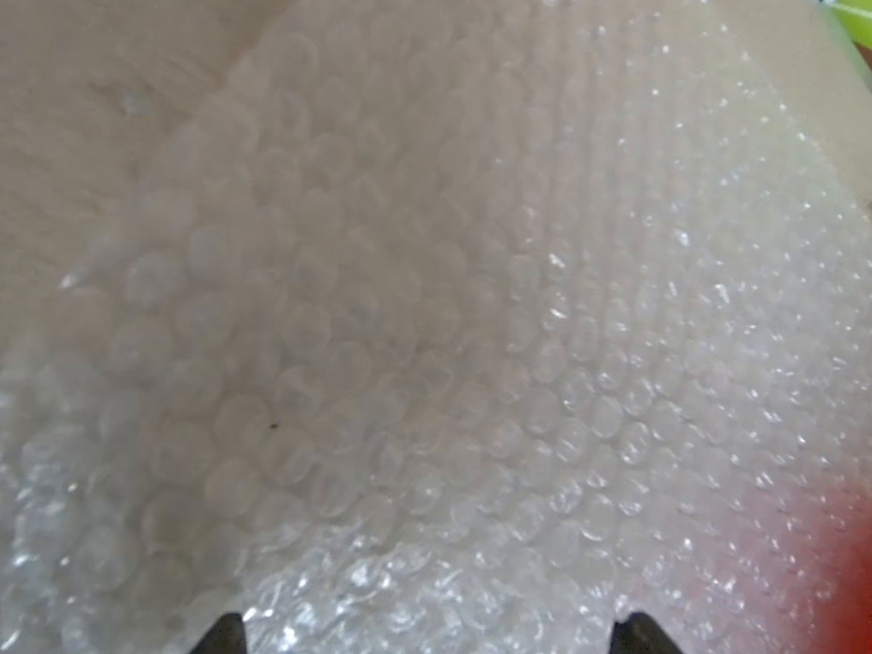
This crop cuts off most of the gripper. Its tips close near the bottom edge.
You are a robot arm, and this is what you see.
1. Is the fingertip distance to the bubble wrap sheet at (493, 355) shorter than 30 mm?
no
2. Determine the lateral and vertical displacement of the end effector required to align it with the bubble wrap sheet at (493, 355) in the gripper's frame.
13 mm right, 23 mm up
